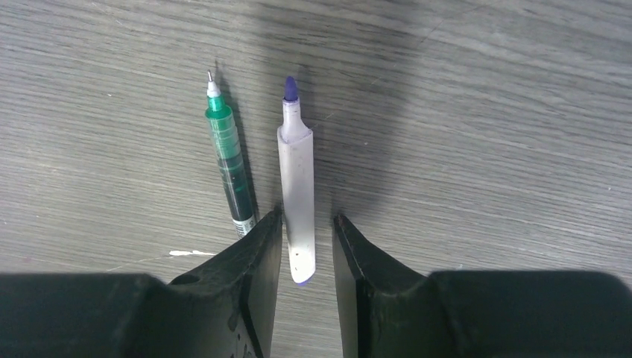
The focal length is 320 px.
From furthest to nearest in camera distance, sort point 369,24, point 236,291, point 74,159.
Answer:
point 74,159
point 369,24
point 236,291

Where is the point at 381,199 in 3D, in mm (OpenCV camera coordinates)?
(30, 7, 138)

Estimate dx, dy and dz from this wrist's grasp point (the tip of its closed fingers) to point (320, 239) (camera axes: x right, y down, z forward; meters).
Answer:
(0.007, 0.010, 0.010)

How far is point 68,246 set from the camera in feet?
0.594

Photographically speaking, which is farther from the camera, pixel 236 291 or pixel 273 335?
pixel 273 335

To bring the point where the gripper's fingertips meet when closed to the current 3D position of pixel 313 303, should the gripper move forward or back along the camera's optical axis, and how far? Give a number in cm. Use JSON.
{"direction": "forward", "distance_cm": 5.7}

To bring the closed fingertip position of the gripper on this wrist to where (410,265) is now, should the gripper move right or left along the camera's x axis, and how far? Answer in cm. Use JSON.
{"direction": "right", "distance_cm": 5.5}

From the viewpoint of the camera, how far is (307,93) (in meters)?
0.107

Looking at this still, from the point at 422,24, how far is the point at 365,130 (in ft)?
0.124

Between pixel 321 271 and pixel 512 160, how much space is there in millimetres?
108

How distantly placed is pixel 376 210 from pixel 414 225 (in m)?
0.020

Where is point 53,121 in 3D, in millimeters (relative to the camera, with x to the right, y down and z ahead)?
(-99, -23, 122)

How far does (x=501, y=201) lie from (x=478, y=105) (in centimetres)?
5.0

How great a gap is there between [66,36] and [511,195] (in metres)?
0.169

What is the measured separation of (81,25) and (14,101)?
48mm

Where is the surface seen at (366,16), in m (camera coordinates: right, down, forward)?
(0.015, -0.046, 0.089)

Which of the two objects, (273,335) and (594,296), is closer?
(594,296)

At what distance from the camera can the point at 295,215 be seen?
135 millimetres

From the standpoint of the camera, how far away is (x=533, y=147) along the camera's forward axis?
0.114 meters

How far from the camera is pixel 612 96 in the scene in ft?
0.327

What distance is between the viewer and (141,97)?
112 mm

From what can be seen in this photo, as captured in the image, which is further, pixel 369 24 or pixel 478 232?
pixel 478 232

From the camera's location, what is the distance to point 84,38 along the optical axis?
99 mm

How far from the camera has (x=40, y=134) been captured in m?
0.127

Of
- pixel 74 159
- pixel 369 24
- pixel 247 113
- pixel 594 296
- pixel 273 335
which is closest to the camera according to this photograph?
pixel 594 296

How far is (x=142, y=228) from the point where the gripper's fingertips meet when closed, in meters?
0.085

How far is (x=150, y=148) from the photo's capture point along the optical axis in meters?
0.128
